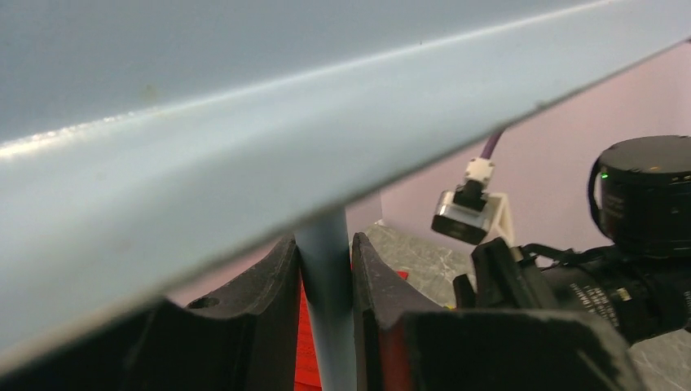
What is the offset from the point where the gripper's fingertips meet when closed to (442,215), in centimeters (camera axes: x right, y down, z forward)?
(8.2, -0.4, 12.3)

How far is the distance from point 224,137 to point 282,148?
0.046 feet

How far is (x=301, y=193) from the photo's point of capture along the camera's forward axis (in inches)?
3.32

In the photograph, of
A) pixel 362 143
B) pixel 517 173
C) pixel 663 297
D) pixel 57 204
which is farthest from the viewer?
pixel 517 173

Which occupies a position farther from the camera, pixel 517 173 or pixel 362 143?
pixel 517 173

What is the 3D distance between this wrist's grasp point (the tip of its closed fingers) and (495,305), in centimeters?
11.4

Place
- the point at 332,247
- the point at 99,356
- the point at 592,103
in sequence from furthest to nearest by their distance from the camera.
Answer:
1. the point at 592,103
2. the point at 332,247
3. the point at 99,356

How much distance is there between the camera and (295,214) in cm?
8.2

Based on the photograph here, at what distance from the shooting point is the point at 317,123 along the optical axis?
9.2 centimetres

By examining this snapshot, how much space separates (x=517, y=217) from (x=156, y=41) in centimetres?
72.0

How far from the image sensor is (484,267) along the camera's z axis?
0.676 feet

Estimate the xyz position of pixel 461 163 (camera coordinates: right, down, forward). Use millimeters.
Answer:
(241, -71, 724)

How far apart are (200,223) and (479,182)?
234 millimetres

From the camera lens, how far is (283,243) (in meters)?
0.12

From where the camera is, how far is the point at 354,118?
95 mm

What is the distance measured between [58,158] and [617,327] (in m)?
0.27

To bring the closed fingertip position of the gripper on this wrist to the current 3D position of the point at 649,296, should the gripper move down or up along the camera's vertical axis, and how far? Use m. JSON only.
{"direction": "down", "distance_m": 0.040}

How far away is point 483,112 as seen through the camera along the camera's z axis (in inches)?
4.10

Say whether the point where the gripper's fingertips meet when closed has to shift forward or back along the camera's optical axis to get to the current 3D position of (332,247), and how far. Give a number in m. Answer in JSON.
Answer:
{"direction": "back", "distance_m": 0.028}

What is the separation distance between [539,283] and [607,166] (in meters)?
0.08

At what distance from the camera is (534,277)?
0.21 meters

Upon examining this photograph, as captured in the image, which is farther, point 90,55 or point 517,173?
point 517,173

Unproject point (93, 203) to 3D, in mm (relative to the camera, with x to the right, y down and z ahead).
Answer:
(-51, 1, 71)

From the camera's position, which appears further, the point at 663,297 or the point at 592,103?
the point at 592,103

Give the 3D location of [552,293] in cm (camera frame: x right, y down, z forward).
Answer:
(12.6, 5.8, 21.0)

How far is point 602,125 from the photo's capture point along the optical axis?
53.8cm

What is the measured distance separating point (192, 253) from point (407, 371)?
0.164 feet
